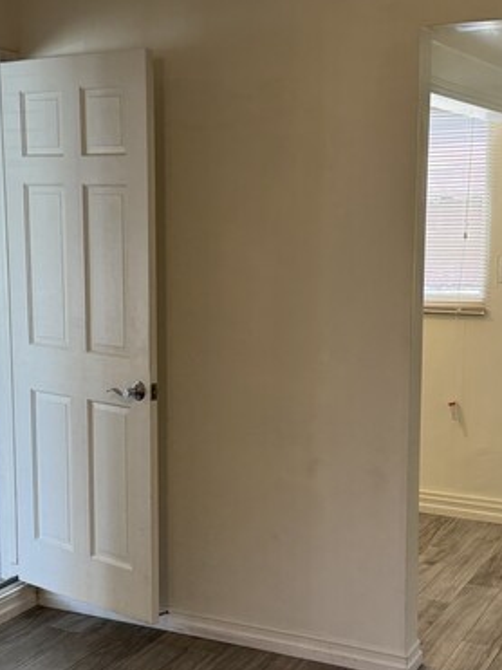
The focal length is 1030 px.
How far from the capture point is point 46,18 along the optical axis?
12.8ft

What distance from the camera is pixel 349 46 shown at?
131 inches

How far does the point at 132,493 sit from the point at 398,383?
1.03 m

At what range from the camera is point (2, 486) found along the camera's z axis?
13.5 feet

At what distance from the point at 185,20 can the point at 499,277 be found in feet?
7.58

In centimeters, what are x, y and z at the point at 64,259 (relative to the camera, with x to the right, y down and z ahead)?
(-68, -27, 376)

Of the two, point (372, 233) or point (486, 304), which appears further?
point (486, 304)

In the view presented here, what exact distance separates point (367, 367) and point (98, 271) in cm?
102

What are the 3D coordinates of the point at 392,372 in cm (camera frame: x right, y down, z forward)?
(47, 13, 338)

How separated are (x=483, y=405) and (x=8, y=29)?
2909 millimetres

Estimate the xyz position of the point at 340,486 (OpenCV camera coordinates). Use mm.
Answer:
(307, 520, 3516)

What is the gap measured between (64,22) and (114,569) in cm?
202

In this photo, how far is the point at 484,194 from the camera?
5.20m

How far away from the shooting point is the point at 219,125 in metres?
3.59

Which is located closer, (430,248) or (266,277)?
(266,277)

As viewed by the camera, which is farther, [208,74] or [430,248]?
[430,248]

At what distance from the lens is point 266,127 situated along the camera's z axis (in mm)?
3514

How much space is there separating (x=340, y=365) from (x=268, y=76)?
998 millimetres

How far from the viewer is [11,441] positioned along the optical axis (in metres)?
4.04

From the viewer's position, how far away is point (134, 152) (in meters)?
3.53

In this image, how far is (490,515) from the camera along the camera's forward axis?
5.25m
